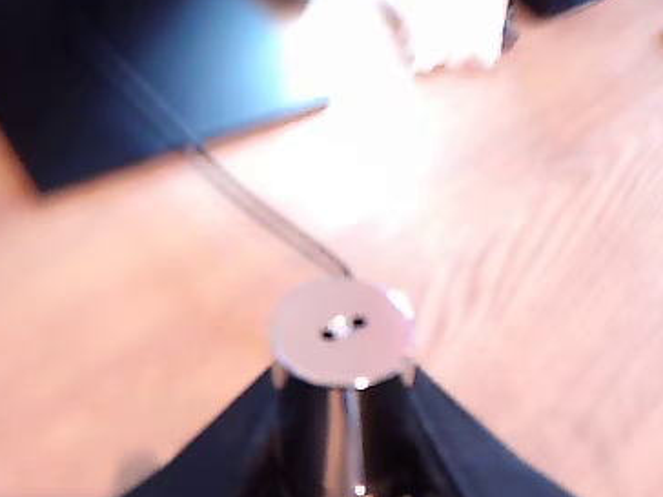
Given the spot at <326, 372> and the spot at <163, 346>, return the one closer to the camera.
(a) the spot at <326, 372>
(b) the spot at <163, 346>
Answer: a
the depth at the metallic laser pointer located at <341, 335>?
(a) 4 inches
(b) 2 inches
Answer: a
I want to know how far the spot at <563, 403> is from the camera.
(a) 7 inches
(b) 15 inches
Answer: b
